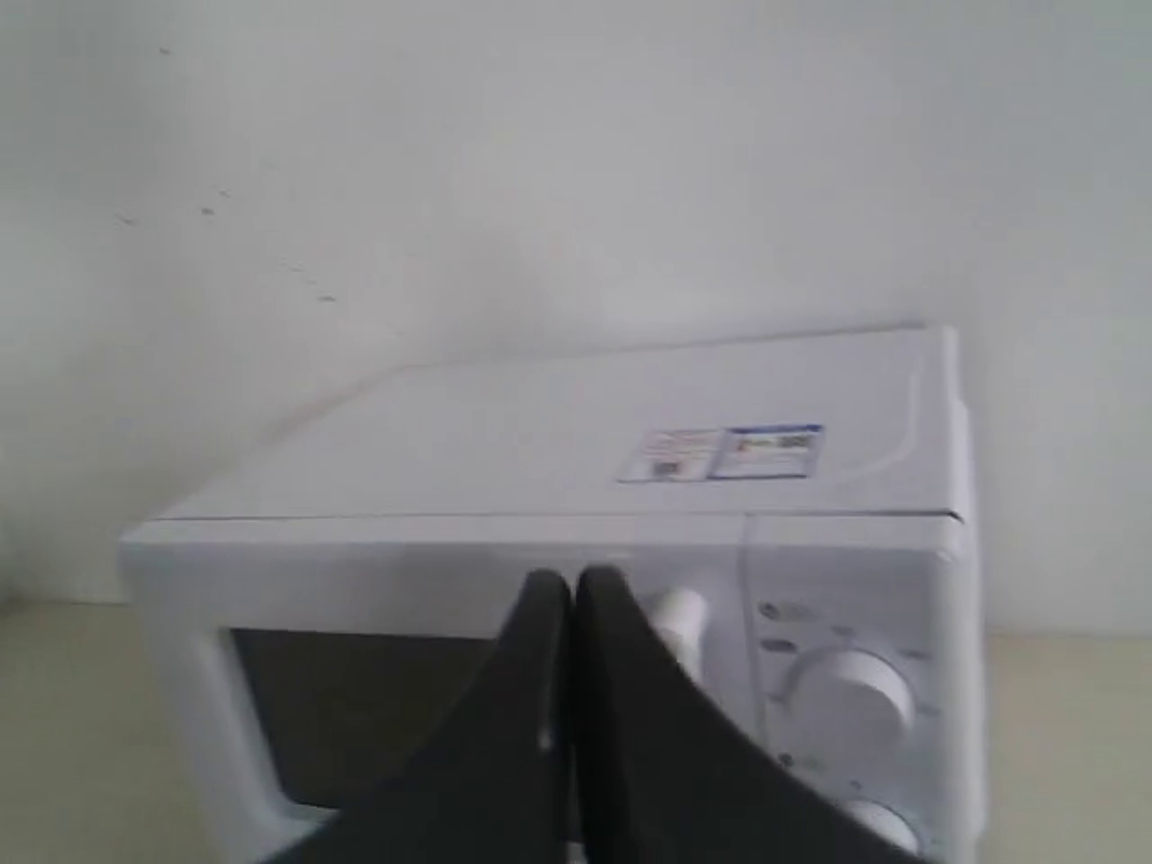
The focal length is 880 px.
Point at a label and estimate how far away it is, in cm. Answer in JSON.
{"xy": [746, 450], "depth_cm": 44.6}
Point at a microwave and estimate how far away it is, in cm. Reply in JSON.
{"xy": [774, 486], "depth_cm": 39.9}
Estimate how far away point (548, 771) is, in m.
0.07
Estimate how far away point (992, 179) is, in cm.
55.8
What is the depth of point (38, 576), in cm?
106.7
